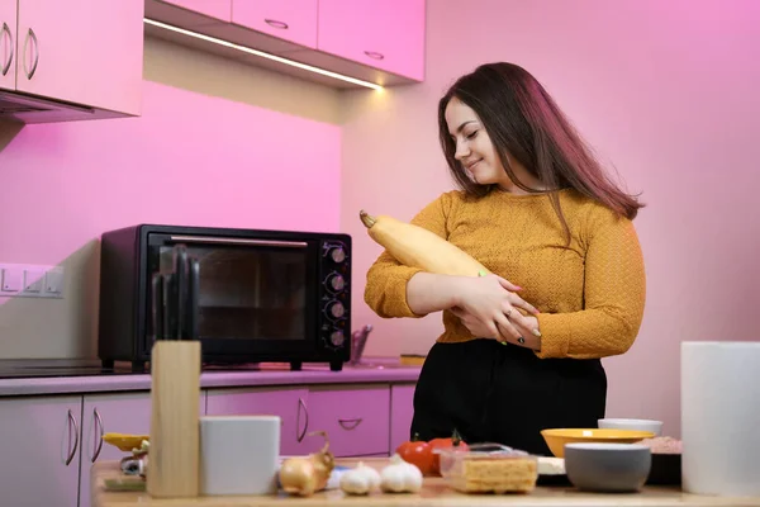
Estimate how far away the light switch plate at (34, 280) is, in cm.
282.4
